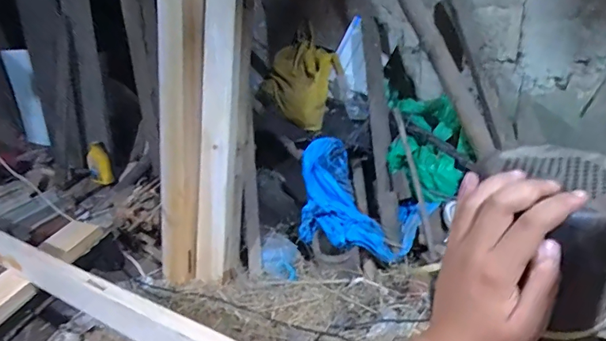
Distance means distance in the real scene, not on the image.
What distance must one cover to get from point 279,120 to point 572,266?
1386 mm

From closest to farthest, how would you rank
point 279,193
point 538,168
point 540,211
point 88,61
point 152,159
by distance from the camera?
point 540,211, point 538,168, point 279,193, point 152,159, point 88,61

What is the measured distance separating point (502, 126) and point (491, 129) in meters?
0.035

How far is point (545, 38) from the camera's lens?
4.468ft

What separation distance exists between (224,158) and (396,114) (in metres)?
0.578

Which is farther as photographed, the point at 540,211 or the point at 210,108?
the point at 210,108

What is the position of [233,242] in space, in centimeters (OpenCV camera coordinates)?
(-22.3, 23.1, 142.0)

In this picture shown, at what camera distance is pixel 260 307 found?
4.016 feet

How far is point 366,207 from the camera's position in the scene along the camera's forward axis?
1.558 meters

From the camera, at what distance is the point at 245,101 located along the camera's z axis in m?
1.397

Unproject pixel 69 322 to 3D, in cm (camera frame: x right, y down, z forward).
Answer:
(-67.6, 44.1, 127.8)

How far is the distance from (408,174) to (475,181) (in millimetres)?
1047

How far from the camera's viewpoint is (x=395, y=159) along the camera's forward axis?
4.674 feet

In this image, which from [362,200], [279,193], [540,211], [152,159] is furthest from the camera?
[152,159]

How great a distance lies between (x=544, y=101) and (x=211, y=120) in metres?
1.037

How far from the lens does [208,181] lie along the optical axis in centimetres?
139.6

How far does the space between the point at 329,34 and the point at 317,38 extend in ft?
0.176

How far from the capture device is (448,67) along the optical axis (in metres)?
1.441

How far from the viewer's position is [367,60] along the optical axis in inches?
61.43

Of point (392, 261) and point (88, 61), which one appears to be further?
point (88, 61)

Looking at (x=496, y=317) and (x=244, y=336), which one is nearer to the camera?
(x=496, y=317)

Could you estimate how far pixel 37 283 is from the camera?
123.3 cm

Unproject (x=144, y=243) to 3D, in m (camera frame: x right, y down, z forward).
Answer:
(-0.579, 0.267, 1.617)
